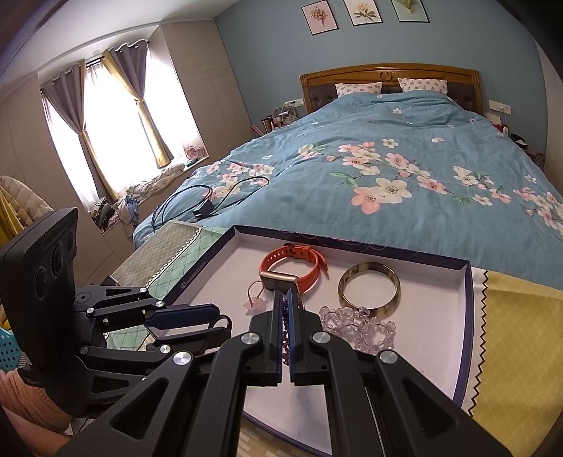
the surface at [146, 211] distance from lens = 1.809 meters
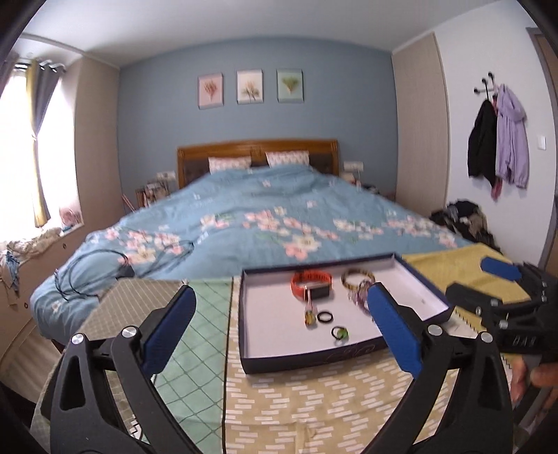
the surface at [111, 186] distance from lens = 2.020 meters
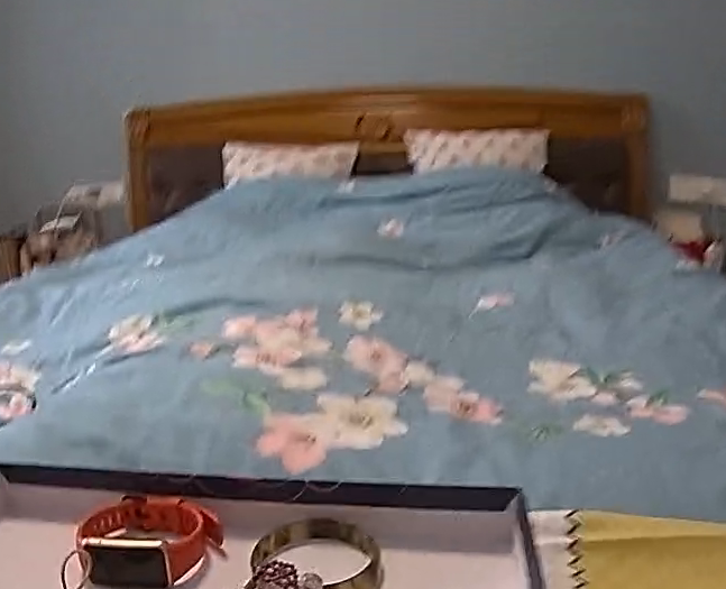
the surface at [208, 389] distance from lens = 0.653 meters
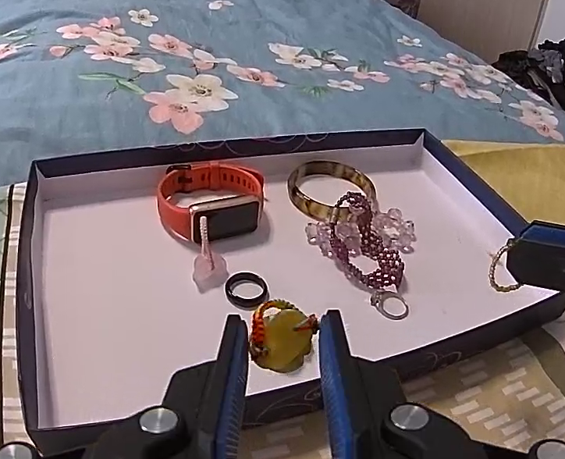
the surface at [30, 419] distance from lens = 0.150 meters
